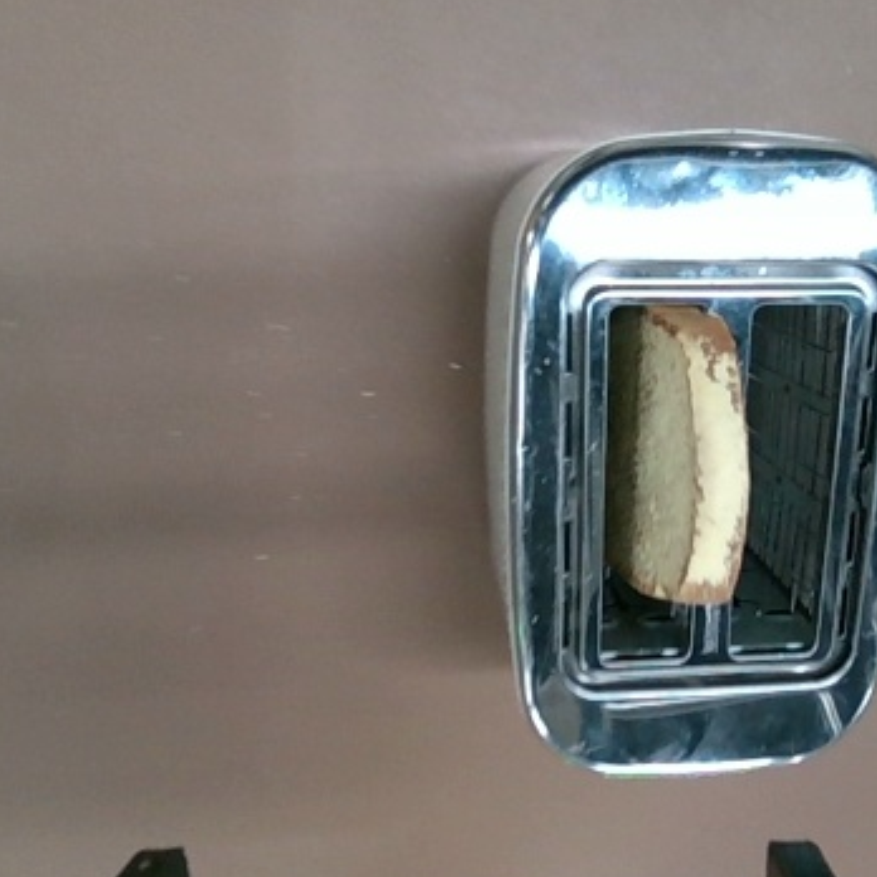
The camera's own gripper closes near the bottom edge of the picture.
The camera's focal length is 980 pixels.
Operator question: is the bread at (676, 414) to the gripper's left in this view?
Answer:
No
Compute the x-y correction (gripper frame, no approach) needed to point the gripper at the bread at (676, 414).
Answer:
Shift 0.058 meters right and 0.071 meters up.
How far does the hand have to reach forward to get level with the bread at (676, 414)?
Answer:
That'd be 0.185 meters.
